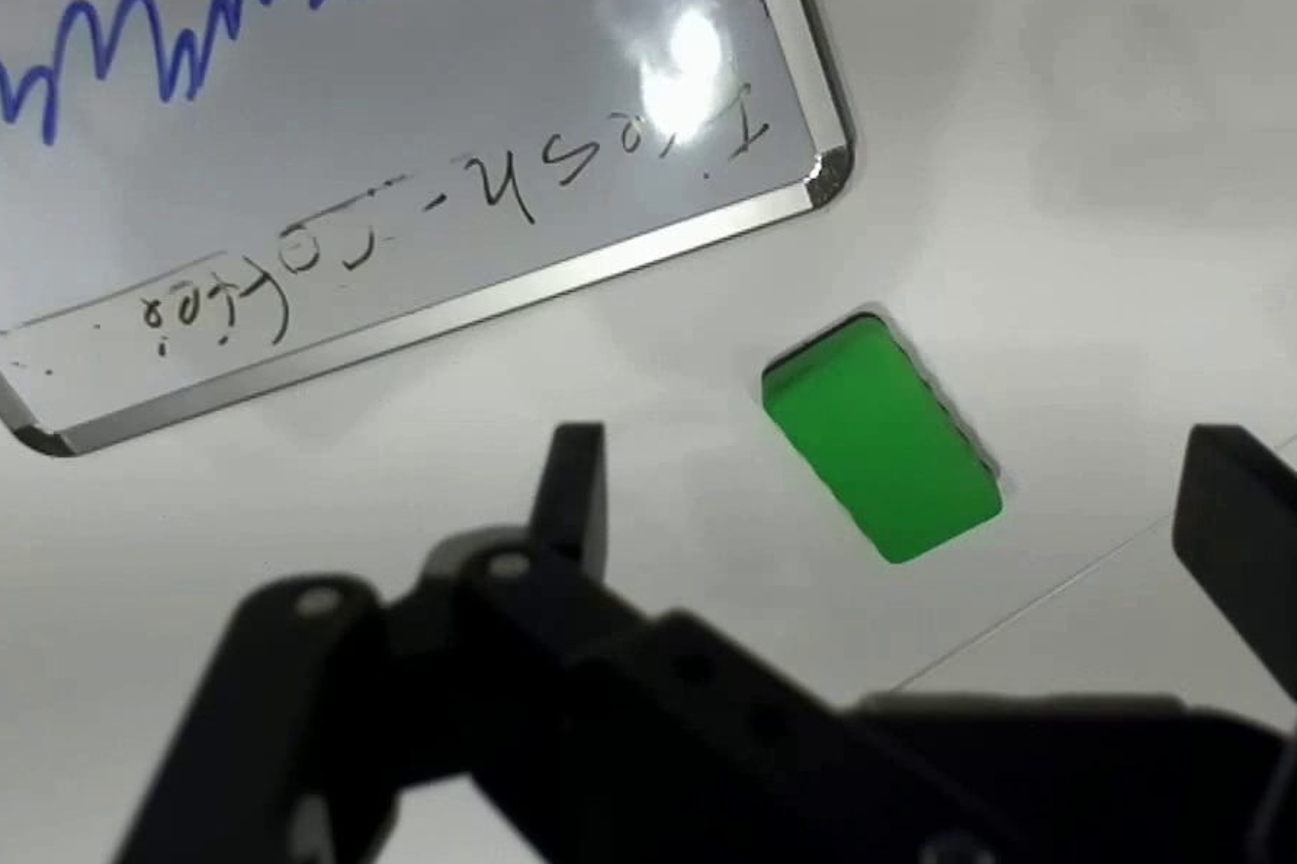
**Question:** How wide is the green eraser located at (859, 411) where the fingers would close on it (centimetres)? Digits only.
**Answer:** 5.7

